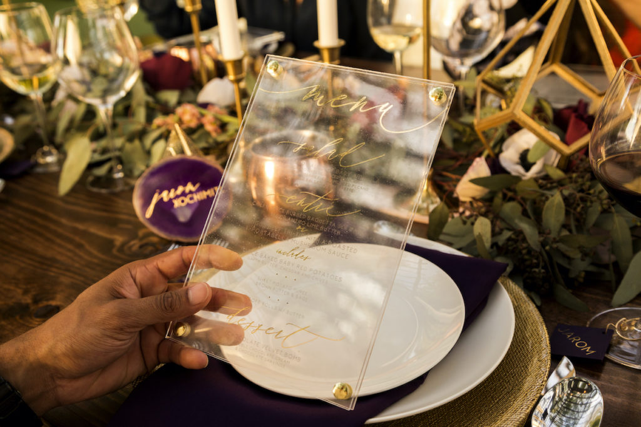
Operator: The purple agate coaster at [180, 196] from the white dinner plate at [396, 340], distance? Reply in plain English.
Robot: Approximately 32.2 centimeters.
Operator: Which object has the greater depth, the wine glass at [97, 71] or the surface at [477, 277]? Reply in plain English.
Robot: The wine glass at [97, 71] is more distant.
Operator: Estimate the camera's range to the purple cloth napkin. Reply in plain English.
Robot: The depth is 55.7 centimeters.
